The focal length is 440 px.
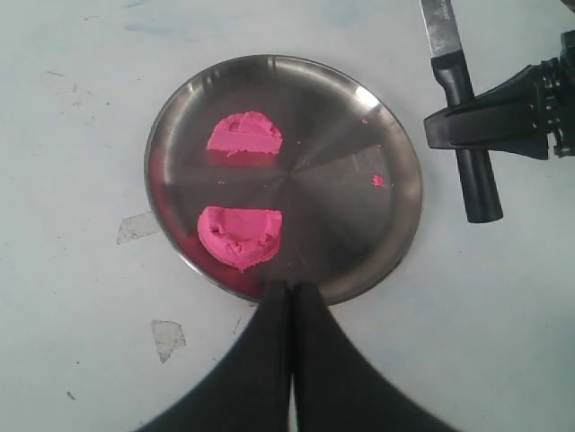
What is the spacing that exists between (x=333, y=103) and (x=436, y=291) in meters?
0.215

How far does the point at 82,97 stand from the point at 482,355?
426 millimetres

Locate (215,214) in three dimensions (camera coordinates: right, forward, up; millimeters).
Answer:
(-58, 356, -15)

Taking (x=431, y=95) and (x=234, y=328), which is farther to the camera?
(x=431, y=95)

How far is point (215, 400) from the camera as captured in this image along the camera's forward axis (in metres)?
0.066

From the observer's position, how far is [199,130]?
0.424 m

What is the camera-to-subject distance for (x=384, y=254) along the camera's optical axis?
0.400 meters

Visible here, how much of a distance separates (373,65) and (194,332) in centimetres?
35.4

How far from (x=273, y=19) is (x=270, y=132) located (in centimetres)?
18.0

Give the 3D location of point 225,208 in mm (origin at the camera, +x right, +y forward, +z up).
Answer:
(-50, 362, -10)

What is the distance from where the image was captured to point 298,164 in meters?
0.431

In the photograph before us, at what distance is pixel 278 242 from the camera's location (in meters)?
0.382

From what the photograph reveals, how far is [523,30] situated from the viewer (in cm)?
60.8

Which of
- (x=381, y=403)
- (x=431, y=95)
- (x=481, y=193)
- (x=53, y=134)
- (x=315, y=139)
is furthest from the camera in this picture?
(x=431, y=95)

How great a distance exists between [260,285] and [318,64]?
24.7cm

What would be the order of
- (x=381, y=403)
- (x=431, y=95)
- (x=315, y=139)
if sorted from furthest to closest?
(x=431, y=95) > (x=315, y=139) > (x=381, y=403)

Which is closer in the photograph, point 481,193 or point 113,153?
point 481,193

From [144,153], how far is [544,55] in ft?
1.732

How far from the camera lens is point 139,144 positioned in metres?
0.405

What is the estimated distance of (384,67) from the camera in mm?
519

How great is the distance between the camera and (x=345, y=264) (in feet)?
1.289

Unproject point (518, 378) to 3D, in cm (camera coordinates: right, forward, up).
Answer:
(19.9, 38.3, -15.6)

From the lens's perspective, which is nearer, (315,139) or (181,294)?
(181,294)
